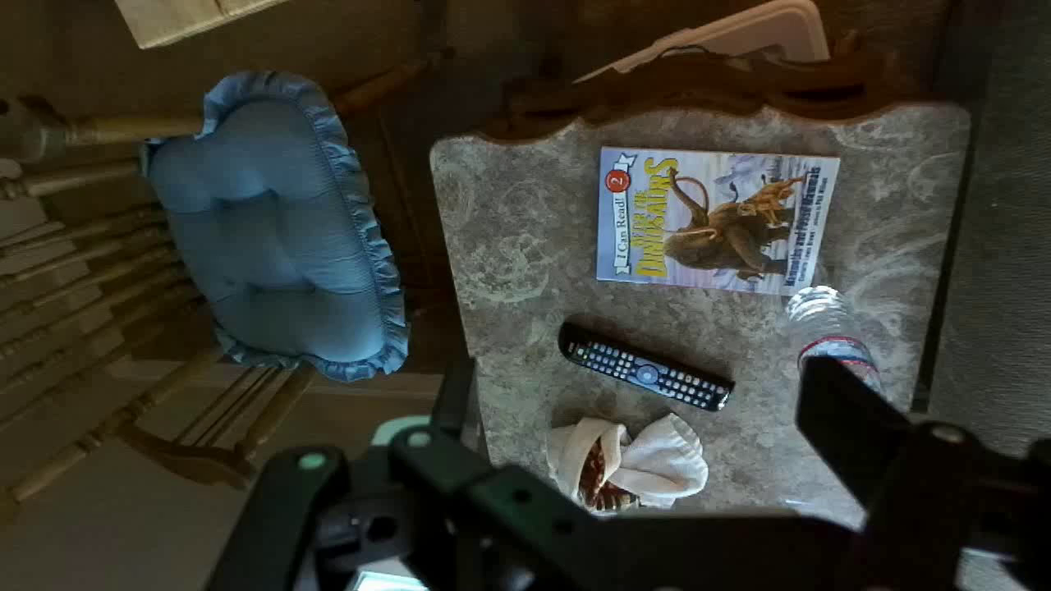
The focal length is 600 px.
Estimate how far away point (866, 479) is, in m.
0.130
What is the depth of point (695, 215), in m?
0.622
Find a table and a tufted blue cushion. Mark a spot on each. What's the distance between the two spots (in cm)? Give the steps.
Table: pixel (516, 221), depth ≈ 68.0 cm
Tufted blue cushion: pixel (263, 245), depth ≈ 93.8 cm
Offset in the image plane ≈ 39.9 cm
Depth offset = 93.8 − 68.0 = 25.8 cm
Straight-line distance = √(offset in the image plane² + depth offset²) = √(39.9² + 25.8²) = 47.5 cm
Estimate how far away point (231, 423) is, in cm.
96.4
